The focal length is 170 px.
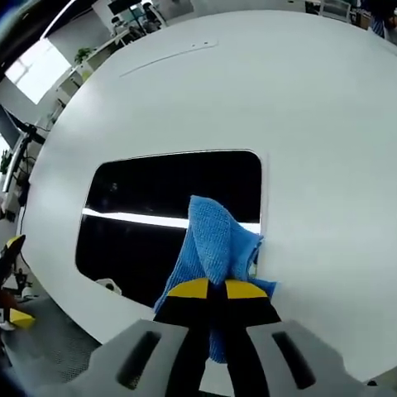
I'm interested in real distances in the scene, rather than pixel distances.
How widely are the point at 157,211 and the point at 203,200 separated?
61 mm

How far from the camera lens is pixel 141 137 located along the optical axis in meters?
0.225

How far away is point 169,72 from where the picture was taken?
28.4cm

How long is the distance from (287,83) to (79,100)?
69.3 centimetres

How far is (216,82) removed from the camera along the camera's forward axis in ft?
0.730

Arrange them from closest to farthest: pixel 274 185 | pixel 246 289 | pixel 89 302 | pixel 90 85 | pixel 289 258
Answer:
pixel 246 289 < pixel 289 258 < pixel 274 185 < pixel 89 302 < pixel 90 85

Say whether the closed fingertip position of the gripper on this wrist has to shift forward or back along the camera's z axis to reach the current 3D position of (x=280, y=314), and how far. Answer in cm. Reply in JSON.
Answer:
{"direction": "back", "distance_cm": 2.0}

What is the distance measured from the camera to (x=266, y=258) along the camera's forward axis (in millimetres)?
125

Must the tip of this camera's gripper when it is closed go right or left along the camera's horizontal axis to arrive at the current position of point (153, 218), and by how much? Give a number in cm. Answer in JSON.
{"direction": "left", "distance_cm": 6.3}

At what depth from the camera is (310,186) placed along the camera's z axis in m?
0.132

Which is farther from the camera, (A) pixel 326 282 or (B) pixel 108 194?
(B) pixel 108 194

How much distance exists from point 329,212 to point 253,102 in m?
0.155

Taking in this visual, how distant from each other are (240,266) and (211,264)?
20mm

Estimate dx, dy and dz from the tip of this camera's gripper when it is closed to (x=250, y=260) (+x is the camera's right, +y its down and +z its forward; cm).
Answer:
(1.6, -1.5, -1.7)

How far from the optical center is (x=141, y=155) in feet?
0.691

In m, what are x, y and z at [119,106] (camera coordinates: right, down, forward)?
(-0.168, -0.191, 0.297)

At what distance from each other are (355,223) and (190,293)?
147mm

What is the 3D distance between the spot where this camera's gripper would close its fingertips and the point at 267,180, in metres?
0.089

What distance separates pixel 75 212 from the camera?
0.227 m

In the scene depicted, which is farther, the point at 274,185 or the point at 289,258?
the point at 274,185

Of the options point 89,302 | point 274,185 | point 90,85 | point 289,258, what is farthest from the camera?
point 90,85

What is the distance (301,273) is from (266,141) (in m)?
0.130

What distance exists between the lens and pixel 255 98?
0.187m

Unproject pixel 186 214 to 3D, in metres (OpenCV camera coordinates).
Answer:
(-0.011, 0.014, 0.156)

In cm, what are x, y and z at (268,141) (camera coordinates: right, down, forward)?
(7.1, -5.9, 16.1)

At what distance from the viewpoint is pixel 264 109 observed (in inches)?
6.93
